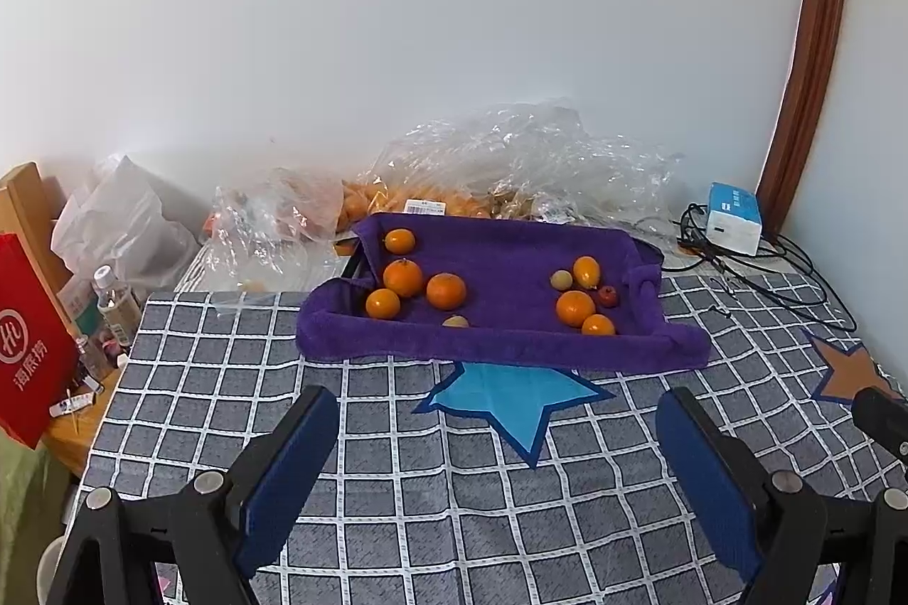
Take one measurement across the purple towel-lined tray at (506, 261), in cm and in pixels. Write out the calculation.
Physical span ≈ 34.8 cm
Opposite edges: (319, 286), (658, 298)
Span in the image = √((658 − 319)² + (298 − 286)²) = 339 px
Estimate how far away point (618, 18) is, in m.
0.545
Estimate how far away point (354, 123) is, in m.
0.591
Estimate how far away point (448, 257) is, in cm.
52.8
